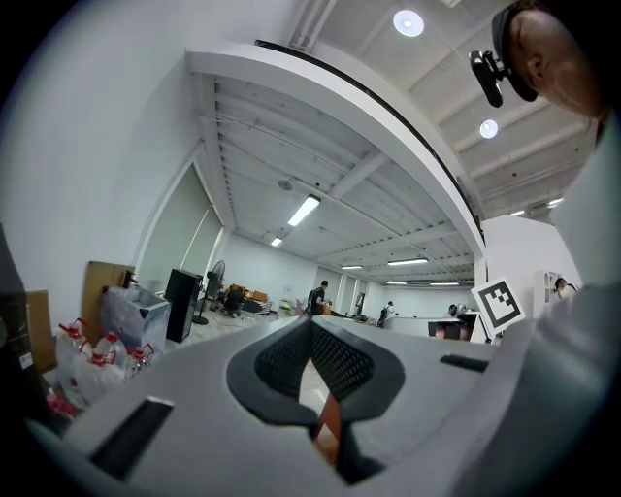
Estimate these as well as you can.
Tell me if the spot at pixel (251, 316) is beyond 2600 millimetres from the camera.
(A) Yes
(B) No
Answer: A
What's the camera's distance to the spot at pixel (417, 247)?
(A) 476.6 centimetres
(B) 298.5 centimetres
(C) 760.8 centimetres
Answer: B
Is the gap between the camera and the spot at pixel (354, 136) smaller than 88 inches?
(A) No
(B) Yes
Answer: B
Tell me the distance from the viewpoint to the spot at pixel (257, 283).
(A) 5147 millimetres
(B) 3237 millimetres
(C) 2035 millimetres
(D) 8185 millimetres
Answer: A
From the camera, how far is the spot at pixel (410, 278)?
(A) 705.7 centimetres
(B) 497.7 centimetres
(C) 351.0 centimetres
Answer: B
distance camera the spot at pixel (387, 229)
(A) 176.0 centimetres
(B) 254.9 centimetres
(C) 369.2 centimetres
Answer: B
